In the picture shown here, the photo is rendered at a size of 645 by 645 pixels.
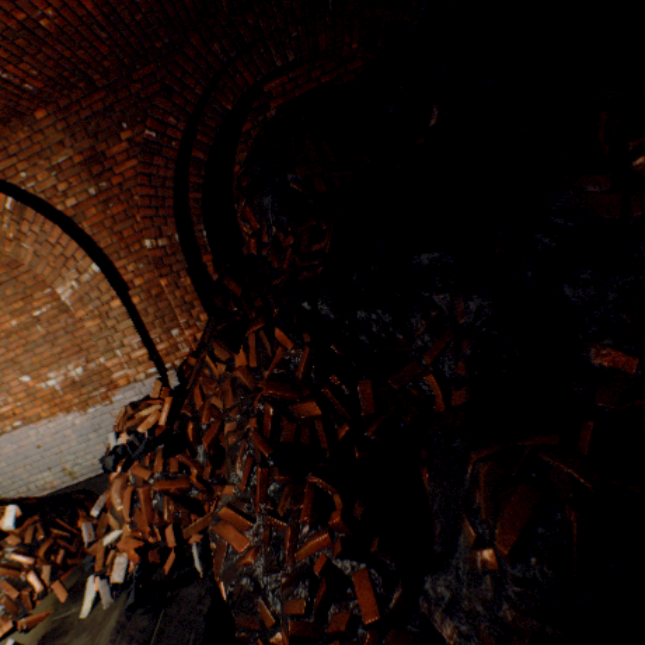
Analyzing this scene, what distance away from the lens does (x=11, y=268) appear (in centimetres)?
545

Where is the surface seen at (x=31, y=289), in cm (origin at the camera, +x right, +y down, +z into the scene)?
(-376, -41, 552)

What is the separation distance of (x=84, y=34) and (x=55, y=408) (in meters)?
4.43

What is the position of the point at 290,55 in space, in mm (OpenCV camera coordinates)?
(-364, -2773, 4997)

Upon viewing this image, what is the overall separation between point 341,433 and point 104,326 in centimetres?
344

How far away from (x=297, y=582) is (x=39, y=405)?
496cm

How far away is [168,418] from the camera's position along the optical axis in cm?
468

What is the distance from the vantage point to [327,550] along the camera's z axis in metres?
2.63

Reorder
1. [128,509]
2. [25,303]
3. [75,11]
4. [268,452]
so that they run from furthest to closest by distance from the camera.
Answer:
[25,303] > [128,509] > [75,11] > [268,452]

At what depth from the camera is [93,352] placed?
5715mm

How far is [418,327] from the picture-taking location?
3.39 meters

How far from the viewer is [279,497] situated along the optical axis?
3155mm

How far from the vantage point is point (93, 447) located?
5.96 metres

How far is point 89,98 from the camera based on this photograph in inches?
192

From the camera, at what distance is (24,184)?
4981 millimetres

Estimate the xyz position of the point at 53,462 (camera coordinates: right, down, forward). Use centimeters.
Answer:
(-387, 201, 596)

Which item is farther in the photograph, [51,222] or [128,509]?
[51,222]

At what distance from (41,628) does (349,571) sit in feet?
12.3

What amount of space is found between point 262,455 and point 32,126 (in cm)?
447

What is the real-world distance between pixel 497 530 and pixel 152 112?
4964 millimetres

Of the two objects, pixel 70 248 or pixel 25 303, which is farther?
pixel 25 303

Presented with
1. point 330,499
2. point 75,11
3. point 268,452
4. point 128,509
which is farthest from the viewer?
point 128,509

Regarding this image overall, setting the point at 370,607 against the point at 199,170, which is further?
the point at 199,170
